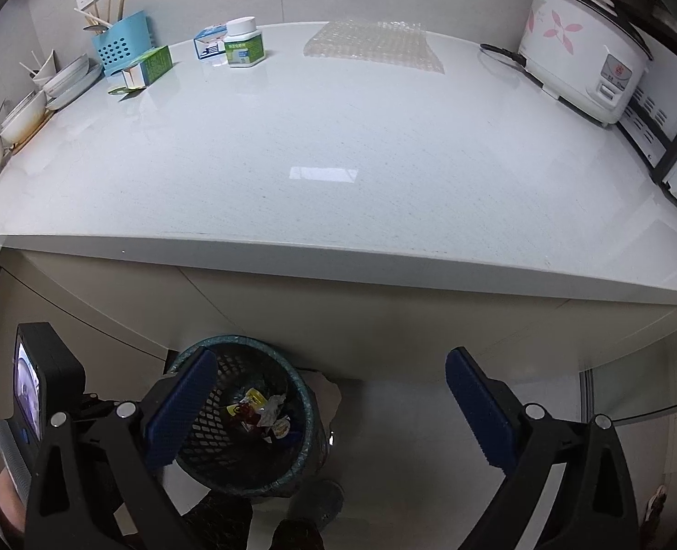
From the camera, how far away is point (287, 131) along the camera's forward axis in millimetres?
201

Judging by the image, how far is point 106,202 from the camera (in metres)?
0.173

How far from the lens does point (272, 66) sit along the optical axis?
27.8cm

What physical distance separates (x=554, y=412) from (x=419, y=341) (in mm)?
1016

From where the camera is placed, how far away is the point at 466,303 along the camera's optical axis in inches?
9.08

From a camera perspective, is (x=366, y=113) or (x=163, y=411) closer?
(x=163, y=411)

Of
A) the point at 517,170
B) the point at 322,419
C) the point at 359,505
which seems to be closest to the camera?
the point at 517,170

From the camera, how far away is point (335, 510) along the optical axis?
67.7cm

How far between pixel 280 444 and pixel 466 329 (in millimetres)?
495

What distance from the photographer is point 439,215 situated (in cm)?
16.3

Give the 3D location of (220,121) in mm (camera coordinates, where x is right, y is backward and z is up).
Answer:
(-106, -214, 139)

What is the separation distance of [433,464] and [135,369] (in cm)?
99.8

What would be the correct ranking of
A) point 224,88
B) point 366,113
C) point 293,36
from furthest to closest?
point 293,36
point 224,88
point 366,113

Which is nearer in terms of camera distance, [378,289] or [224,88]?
[378,289]

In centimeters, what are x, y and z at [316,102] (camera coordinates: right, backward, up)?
(-1.9, -22.4, 15.7)

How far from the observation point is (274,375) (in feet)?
1.852

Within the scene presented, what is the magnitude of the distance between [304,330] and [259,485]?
286mm

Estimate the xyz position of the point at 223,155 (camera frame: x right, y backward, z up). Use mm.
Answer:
(-87, -190, 90)

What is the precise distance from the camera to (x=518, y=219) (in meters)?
0.164

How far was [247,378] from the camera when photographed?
61.9cm

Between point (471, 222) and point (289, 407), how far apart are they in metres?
0.605

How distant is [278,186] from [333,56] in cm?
25.7

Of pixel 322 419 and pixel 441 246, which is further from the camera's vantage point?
pixel 322 419
